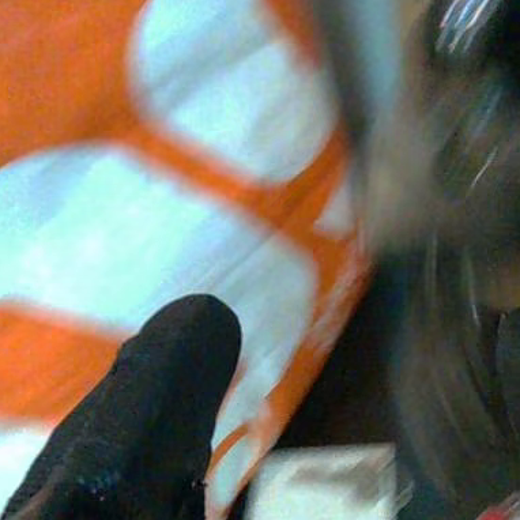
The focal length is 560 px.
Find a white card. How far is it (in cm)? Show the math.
Location: (330, 494)
Edges: (249, 498), (394, 493)
Apparent size = sqrt((394 - 249)**2 + (498 - 493)**2) = 145 px
True size ~ 8.5 cm
Depth = focal length * true size / apparent size = 560 * 8.5 / 145 = 32.8 cm
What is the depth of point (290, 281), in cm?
30.8
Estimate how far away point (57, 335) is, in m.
0.210
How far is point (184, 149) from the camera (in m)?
0.229
